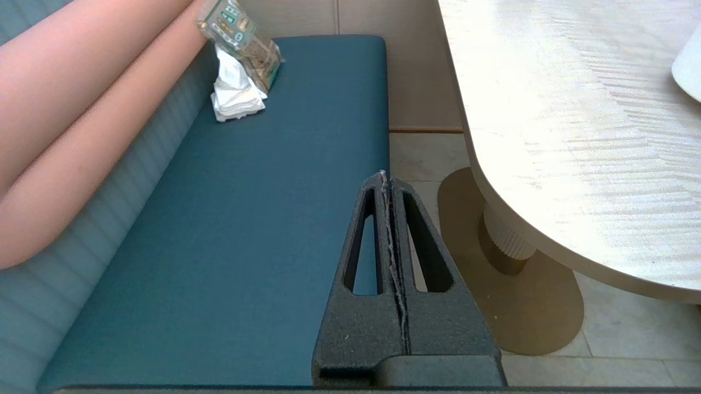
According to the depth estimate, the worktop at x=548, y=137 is 0.39 meters from the camera.
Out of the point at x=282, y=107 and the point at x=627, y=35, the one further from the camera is the point at x=282, y=107.
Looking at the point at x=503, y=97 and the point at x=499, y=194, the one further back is the point at x=503, y=97.
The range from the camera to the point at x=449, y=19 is 0.63 meters.
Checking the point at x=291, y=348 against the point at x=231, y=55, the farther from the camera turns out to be the point at x=231, y=55.
